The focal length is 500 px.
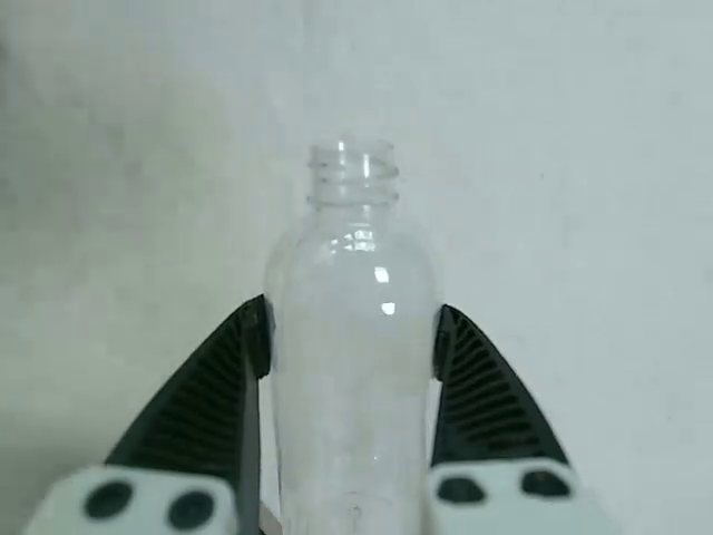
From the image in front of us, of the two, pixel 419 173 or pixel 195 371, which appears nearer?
pixel 195 371

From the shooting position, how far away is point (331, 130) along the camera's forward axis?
0.24 meters

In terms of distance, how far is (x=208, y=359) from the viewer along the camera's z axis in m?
0.11

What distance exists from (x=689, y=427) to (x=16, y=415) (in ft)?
1.16

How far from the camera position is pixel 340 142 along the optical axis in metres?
0.24

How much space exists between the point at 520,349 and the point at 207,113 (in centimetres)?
19.7

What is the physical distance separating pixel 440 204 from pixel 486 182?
2.6 centimetres

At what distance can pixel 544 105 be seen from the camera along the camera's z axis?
256 mm

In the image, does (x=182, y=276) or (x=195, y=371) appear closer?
(x=195, y=371)

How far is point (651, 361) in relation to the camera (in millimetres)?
281

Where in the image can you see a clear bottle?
(354, 289)

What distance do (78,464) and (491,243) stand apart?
227 millimetres

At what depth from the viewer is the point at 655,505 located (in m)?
0.29

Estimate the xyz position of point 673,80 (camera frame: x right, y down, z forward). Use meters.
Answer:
(0.161, -0.098, 0.264)

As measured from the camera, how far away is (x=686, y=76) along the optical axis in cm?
26.4

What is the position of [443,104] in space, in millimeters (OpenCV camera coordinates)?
(38, -81, 248)

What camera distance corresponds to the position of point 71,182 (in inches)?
8.86
